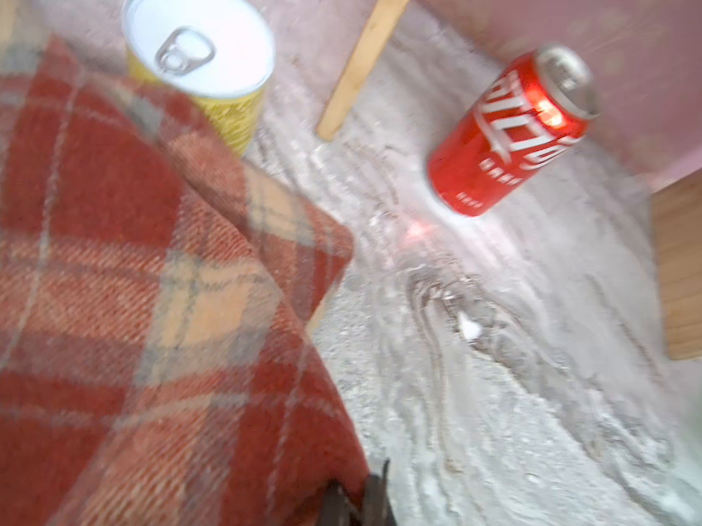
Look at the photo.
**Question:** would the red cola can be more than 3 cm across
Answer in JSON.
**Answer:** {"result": true}

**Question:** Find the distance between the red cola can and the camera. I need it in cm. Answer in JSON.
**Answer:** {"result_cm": 24.1}

